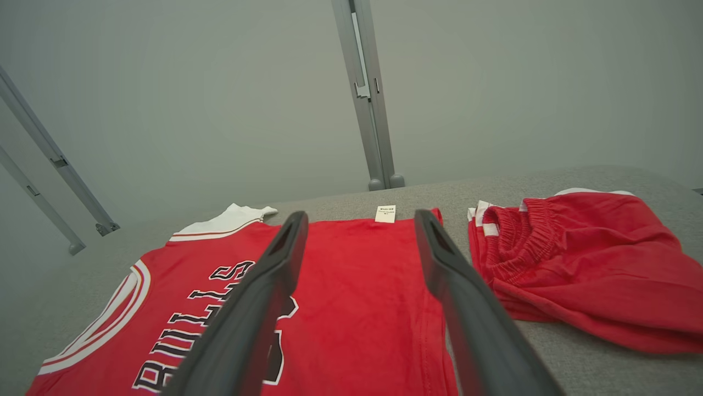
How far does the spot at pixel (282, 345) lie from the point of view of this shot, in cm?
That's 22.3 centimetres.

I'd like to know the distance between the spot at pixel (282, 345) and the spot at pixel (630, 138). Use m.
I'd say 0.813 metres.

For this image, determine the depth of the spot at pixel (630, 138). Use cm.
About 58.1 centimetres.

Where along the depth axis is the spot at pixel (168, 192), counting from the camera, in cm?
It's 78.8 centimetres away.

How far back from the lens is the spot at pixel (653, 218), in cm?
About 23.4 centimetres.

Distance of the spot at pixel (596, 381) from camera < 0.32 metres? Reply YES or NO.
YES

